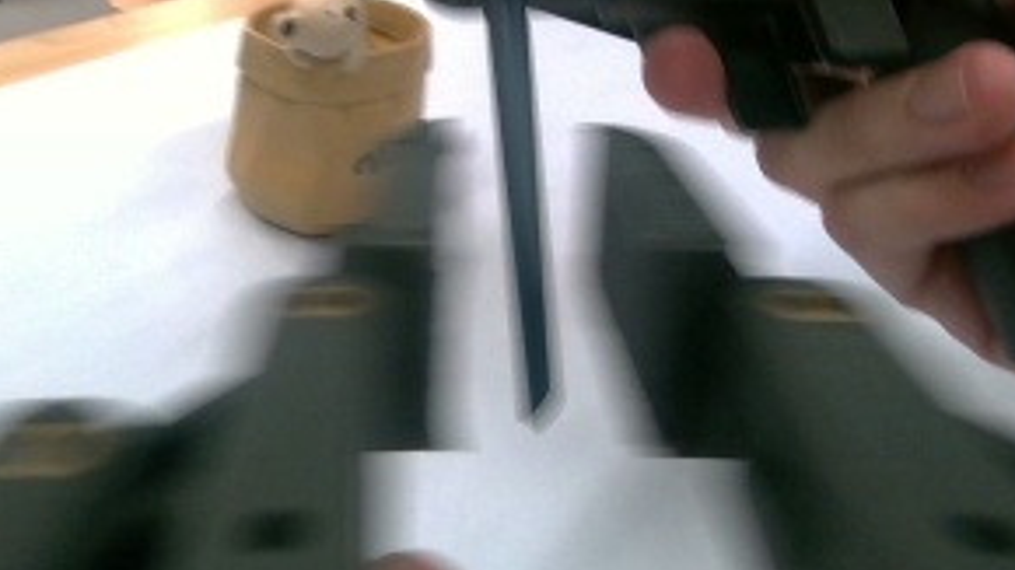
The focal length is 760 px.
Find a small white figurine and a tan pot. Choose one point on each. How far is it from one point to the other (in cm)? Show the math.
Small white figurine: at (316, 26), depth ≈ 25.7 cm
Tan pot: at (316, 113), depth ≈ 28.0 cm
Offset across the image ≈ 2.8 cm
Depth offset = 28.0 − 25.7 = 2.3 cm
Total distance = √(offset across the image² + depth offset²) = √(2.8² + 2.3²) = 3.6 cm
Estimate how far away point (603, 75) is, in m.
0.47
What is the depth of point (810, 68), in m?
0.16
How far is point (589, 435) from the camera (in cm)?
23.5
